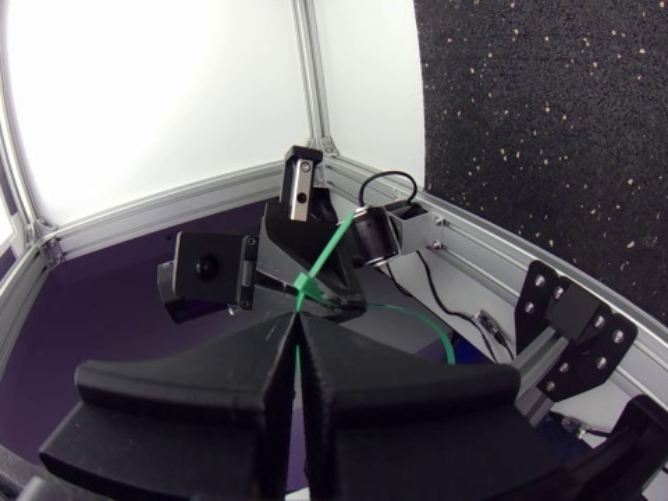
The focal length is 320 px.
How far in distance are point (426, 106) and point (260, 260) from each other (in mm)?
373

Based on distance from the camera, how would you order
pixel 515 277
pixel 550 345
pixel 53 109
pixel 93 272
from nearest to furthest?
pixel 550 345 → pixel 515 277 → pixel 53 109 → pixel 93 272

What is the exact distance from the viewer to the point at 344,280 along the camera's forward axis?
0.140 m

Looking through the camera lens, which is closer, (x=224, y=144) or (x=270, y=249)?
(x=270, y=249)

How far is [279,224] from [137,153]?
0.612 m

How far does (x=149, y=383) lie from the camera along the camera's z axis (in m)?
0.036

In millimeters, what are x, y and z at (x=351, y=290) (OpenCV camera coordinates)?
(7, 16, 131)

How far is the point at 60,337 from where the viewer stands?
1.664 meters

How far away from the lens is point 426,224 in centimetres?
45.7

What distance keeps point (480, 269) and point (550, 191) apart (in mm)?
153

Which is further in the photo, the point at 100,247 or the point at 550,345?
the point at 100,247

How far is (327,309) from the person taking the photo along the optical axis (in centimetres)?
11.7

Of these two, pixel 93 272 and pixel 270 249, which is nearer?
pixel 270 249

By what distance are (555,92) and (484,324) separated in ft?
1.138

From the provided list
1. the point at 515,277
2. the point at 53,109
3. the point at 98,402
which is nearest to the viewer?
the point at 98,402

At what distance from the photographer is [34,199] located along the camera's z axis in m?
0.481

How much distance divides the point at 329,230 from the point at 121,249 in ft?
9.715

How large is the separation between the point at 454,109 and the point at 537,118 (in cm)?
12.9

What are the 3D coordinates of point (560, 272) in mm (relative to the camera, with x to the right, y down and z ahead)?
(250, 27, 283)

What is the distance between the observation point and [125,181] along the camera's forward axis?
59.6 centimetres

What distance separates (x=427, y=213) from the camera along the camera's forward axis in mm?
452

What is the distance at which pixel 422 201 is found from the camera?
46.9 centimetres

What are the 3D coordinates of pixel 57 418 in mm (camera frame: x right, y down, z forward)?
(-1732, 1142, 1231)
